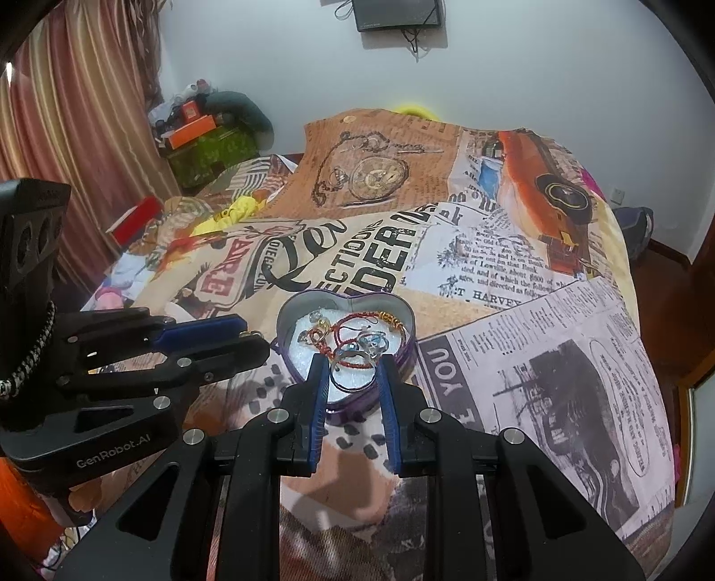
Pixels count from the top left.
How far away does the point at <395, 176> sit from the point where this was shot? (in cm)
approximately 53.2 cm

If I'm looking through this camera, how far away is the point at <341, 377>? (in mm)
approximately 174 mm

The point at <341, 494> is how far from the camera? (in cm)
approximately 13.1 cm

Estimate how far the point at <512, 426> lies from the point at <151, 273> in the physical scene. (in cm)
approximately 85.8 cm

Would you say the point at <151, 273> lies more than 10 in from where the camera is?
yes

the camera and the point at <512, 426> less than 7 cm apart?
no

